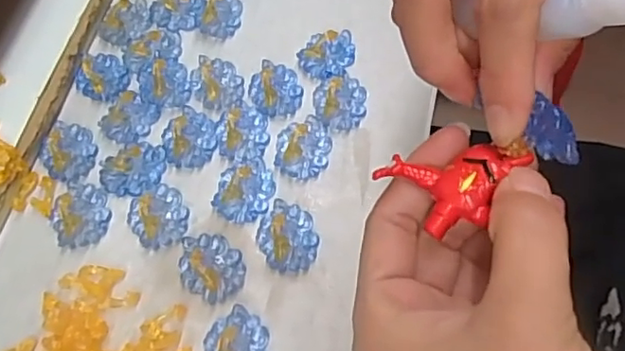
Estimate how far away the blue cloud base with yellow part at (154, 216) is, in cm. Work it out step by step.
Opposite edges: (132, 232), (185, 204)
Real size ≈ 3.2 cm
Apparent size = √((185 − 132)² + (232 − 204)²) = 60 px
Focal length ≈ 580 px
Depth = focal length × real size / apparent size = 580 × 3.2 / 60 = 30.9 cm
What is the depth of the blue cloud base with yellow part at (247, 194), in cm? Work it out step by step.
Opposite edges: (244, 159), (244, 223)
Real size ≈ 3.5 cm
Apparent size = 223 − 159 = 64 px
Depth = focal length × real size / apparent size = 580 × 3.5 / 64 = 31.7 cm
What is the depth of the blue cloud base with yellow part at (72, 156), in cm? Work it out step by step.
Opposite edges: (82, 126), (57, 180)
Real size ≈ 3.4 cm
Apparent size = √((82 − 57)² + (180 − 126)²) = 60 px
Depth = focal length × real size / apparent size = 580 × 3.4 / 60 = 32.9 cm
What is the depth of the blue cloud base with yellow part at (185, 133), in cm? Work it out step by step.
Opposite edges: (188, 106), (188, 168)
Real size ≈ 3.6 cm
Apparent size = 168 − 106 = 62 px
Depth = focal length × real size / apparent size = 580 × 3.6 / 62 = 33.7 cm
